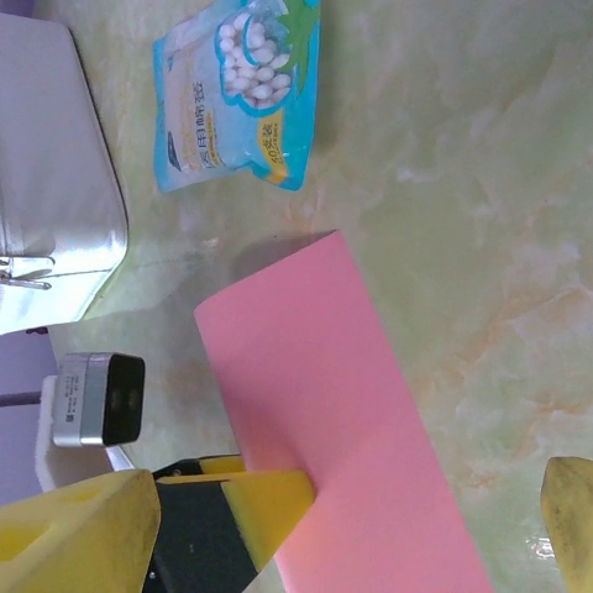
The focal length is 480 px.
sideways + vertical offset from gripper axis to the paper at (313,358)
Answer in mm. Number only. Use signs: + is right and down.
[-14, 44]
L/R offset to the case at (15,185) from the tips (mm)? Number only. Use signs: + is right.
-232
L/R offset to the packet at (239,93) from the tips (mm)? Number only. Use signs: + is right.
-46
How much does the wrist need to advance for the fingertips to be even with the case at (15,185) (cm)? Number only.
27.0
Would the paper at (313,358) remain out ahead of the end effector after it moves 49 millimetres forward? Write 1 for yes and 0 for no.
1
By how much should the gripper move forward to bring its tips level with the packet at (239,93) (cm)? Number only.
16.1
